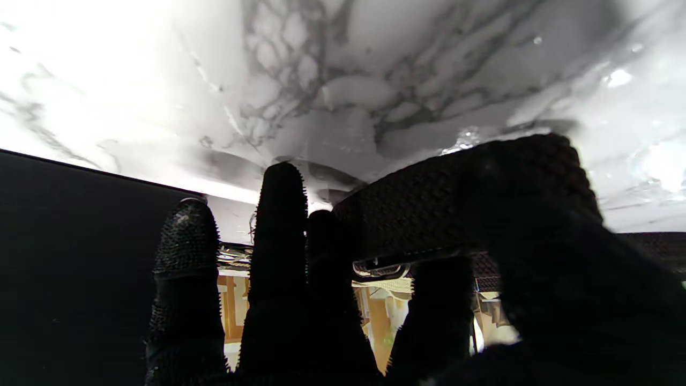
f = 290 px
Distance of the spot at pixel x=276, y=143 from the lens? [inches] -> Estimated at 4.2 inches.
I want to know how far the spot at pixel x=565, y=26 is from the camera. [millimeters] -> About 63 millimeters.
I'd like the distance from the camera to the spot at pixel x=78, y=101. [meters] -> The spot at pixel x=78, y=101 sits about 0.085 meters away.
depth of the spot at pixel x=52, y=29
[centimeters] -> It's about 6.3 centimeters away.
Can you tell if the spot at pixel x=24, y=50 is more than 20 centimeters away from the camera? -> no
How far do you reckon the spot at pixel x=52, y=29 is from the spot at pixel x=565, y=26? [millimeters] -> Best guess: 113 millimeters.
